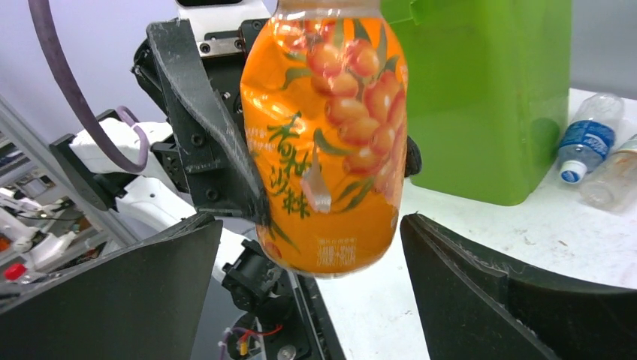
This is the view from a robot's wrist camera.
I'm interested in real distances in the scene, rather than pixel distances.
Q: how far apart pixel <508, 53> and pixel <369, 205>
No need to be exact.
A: The direct distance between pixel <508, 53> and pixel <369, 205> works out to 0.40 metres.
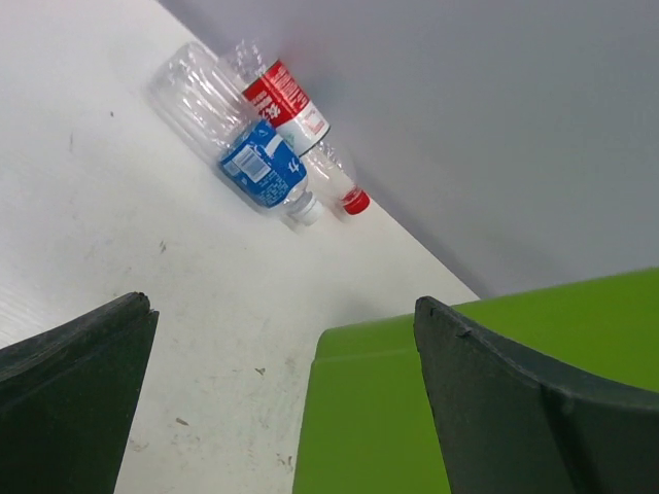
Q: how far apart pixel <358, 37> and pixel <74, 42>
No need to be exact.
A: The direct distance between pixel <358, 37> and pixel <74, 42> works out to 0.26 metres.
